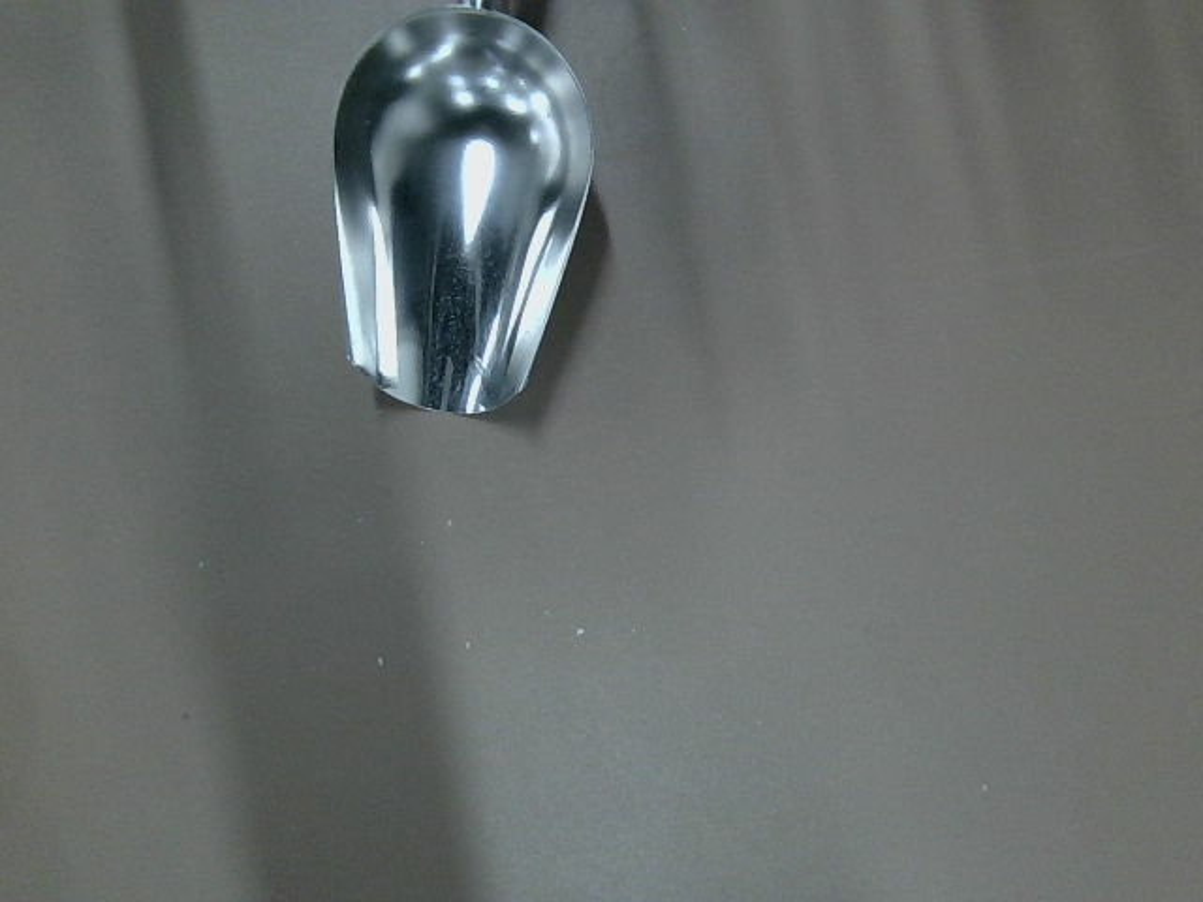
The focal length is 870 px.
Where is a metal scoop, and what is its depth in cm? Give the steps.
Location: (461, 130)
Edges: (337, 206), (581, 206)
Span in the image = 581 - 337 = 244 px
Actual span: about 9.1 cm
Distance from the camera = focal length * actual span / span in the image = 870 * 9.1 / 244 = 32.4 cm
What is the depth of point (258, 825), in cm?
34.8
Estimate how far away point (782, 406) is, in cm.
35.8
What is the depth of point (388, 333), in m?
0.33
